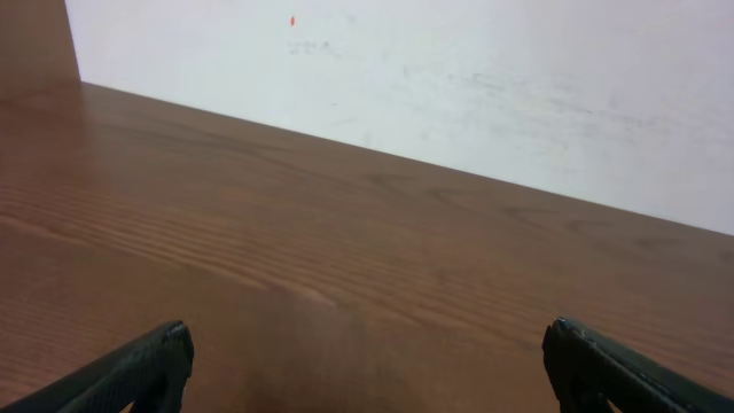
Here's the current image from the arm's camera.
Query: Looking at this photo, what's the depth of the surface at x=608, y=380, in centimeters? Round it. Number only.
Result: 7
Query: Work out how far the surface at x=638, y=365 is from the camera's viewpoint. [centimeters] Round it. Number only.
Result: 7
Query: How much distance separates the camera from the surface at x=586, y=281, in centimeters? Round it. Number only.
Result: 42
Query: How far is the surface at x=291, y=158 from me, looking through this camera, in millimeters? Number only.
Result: 529
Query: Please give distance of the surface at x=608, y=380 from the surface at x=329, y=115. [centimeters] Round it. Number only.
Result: 54
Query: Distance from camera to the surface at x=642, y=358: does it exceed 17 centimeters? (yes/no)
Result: no
